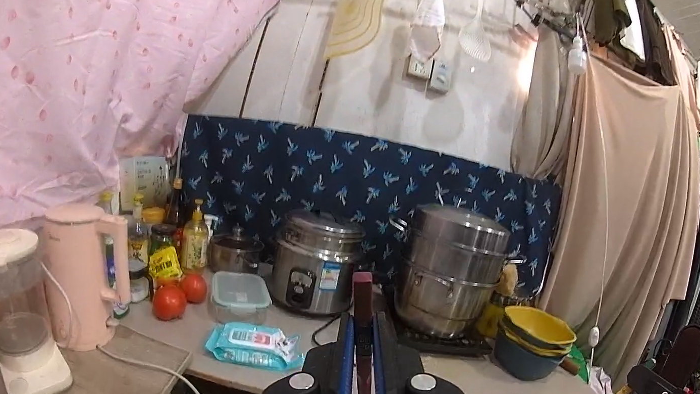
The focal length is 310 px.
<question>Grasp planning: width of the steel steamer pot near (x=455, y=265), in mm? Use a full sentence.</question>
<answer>The breadth of the steel steamer pot near (x=455, y=265) is about 271 mm.</answer>
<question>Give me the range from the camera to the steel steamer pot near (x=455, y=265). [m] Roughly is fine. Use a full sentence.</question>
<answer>The distance from the camera to the steel steamer pot near (x=455, y=265) is 0.72 m.</answer>
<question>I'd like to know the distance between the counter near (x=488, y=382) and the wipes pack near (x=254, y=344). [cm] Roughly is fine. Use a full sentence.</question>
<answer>As the crow flies, the counter near (x=488, y=382) to the wipes pack near (x=254, y=344) is 56 cm.</answer>
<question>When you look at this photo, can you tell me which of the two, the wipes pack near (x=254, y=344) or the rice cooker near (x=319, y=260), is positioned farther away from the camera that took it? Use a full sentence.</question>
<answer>Between the wipes pack near (x=254, y=344) and the rice cooker near (x=319, y=260), the greater distance from the camera belongs to the rice cooker.</answer>
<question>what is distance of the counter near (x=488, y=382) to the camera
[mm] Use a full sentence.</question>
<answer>Looking through the camera, the counter near (x=488, y=382) is about 676 mm away.</answer>
